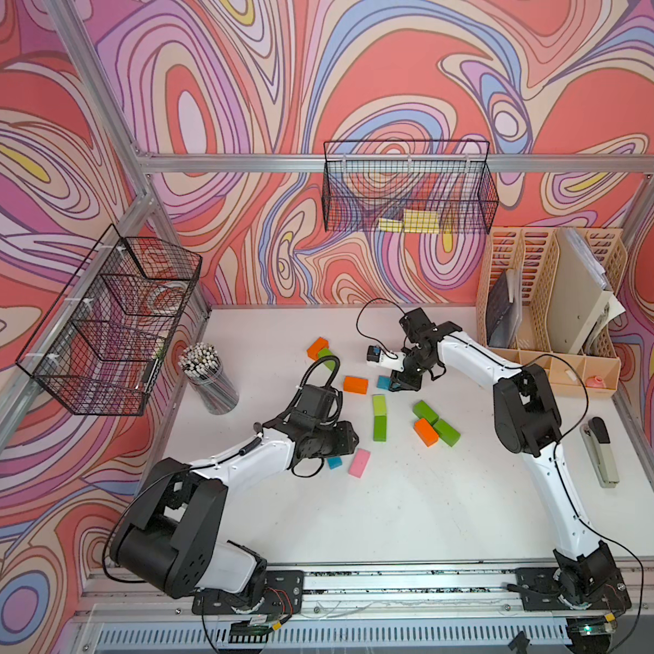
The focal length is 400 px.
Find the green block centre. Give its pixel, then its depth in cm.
(379, 424), 97.3 cm
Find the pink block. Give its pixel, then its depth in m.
(360, 458), 0.921 m
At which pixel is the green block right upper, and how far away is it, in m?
(422, 409), 0.988 m
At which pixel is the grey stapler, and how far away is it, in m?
(595, 434), 0.913 m
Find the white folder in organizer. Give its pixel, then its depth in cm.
(581, 302), 88.3 cm
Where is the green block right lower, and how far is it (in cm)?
(449, 435), 94.0 cm
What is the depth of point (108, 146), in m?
0.838
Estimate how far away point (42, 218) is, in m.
0.677
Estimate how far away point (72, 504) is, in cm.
73.3
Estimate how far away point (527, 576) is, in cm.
76.1
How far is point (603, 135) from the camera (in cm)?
89.8
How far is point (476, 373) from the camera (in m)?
0.713
